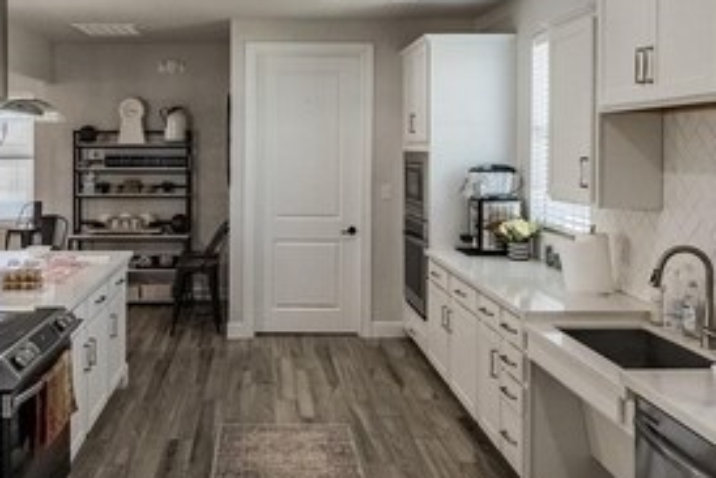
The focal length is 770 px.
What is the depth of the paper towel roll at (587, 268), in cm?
380.3
